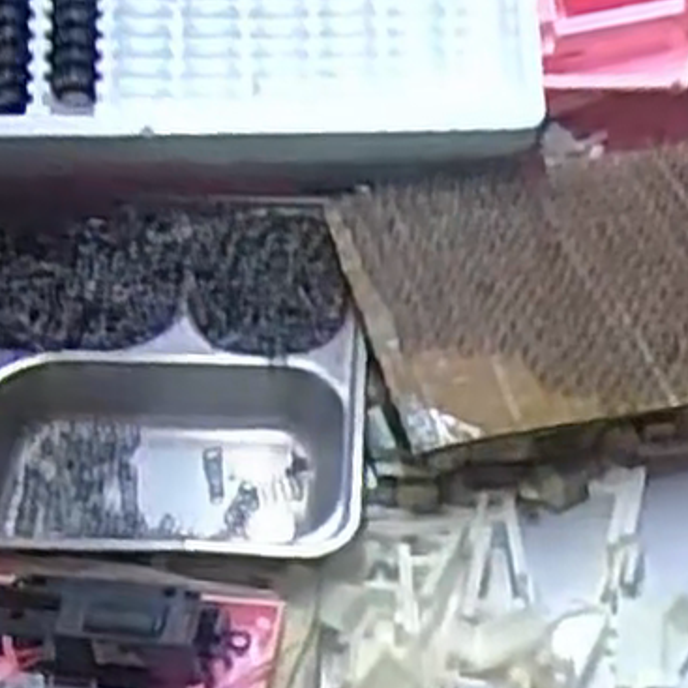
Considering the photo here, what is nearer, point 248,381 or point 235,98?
point 248,381

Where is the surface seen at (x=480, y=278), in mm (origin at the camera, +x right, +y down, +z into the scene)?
(62, -30, 612)

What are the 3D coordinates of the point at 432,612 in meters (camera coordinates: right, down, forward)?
(0.034, 0.105, 0.526)

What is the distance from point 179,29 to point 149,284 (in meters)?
0.129

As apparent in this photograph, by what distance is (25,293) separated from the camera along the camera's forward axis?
616mm

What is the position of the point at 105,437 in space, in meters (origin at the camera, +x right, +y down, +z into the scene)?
(-0.107, 0.042, 0.602)

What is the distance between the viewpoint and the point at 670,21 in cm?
71.0

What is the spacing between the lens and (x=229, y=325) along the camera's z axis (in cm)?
61.4

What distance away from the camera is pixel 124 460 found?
0.594m

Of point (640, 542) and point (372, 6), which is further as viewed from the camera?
point (372, 6)

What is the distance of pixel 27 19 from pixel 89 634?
323 mm

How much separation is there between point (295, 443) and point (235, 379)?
0.039 m

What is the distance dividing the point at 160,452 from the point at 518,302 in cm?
17.4

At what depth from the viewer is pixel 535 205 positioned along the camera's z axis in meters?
0.644

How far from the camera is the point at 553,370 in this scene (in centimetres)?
56.7

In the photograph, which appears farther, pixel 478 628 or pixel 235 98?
pixel 235 98

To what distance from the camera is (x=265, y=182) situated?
2.159ft

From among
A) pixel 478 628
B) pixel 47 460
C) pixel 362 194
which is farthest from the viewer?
pixel 362 194

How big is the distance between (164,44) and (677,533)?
33.2 centimetres

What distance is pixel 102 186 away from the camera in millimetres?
654

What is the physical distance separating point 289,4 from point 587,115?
0.610 feet

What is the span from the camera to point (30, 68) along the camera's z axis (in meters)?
0.644

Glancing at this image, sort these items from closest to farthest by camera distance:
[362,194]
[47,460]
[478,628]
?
[478,628] → [47,460] → [362,194]
